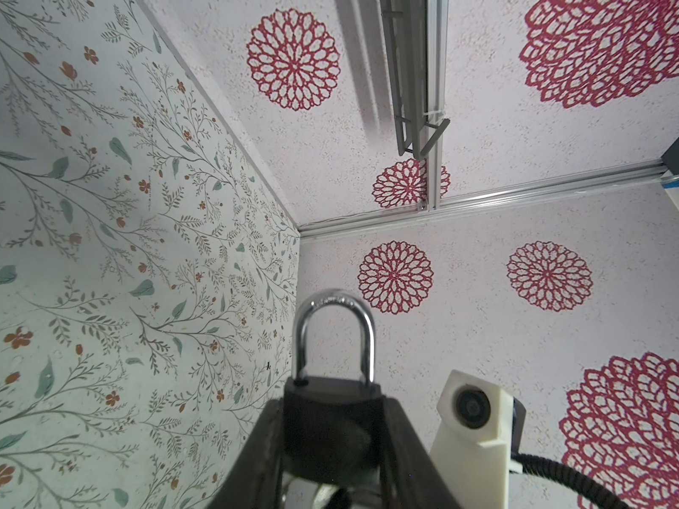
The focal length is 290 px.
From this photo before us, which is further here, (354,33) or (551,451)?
(551,451)

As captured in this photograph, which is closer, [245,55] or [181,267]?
[181,267]

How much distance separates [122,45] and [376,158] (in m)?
0.506

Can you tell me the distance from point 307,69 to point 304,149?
17.6 centimetres

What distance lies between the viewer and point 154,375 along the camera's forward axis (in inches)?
13.76

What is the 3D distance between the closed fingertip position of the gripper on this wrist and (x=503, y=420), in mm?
121

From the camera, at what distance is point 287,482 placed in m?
0.101

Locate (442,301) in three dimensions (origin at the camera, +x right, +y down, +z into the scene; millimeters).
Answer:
(259, 113, 730)

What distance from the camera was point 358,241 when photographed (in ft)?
2.880

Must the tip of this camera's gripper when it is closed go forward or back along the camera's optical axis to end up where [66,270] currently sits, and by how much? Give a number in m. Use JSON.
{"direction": "forward", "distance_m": 0.177}

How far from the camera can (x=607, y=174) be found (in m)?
0.713

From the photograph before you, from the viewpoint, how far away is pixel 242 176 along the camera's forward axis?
1.996 ft

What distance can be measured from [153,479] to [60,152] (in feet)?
1.165

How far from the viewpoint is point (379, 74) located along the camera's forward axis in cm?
53.8

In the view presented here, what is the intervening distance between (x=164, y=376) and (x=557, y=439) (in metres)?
0.694

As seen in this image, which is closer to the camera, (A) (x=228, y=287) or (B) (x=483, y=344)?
(A) (x=228, y=287)

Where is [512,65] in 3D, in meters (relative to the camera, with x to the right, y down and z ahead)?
(0.312, -0.319, 0.520)

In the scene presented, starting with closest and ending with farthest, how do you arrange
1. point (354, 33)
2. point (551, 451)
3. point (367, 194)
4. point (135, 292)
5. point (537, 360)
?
point (135, 292), point (354, 33), point (551, 451), point (537, 360), point (367, 194)

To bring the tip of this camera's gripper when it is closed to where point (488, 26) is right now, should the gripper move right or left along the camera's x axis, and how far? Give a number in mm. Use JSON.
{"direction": "right", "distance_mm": 248}

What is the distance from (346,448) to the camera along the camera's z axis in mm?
83

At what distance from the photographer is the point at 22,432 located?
8.90 inches

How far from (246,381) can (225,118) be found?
0.485 m

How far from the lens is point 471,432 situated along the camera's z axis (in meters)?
0.166

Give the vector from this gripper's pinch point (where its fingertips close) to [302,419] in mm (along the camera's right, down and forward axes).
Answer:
(-8, -4, -10)

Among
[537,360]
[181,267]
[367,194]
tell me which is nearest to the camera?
[181,267]

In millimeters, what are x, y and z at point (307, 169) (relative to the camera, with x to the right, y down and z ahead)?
(-85, -208, 737)

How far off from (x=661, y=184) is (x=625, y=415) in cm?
50.9
